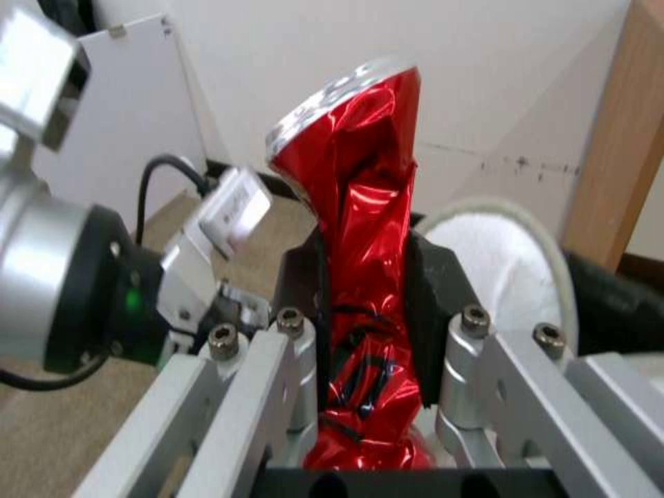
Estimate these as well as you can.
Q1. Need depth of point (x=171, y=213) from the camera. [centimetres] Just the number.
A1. 112.3

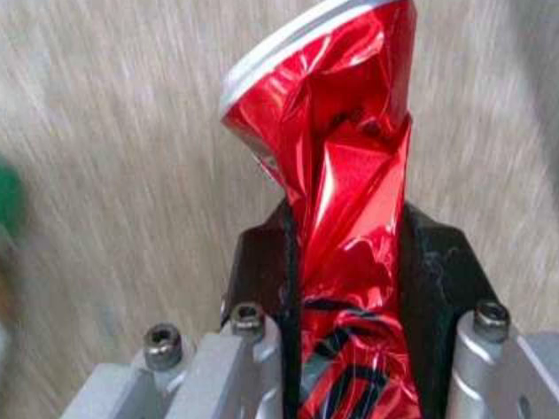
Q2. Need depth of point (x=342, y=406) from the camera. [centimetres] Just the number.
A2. 11.4

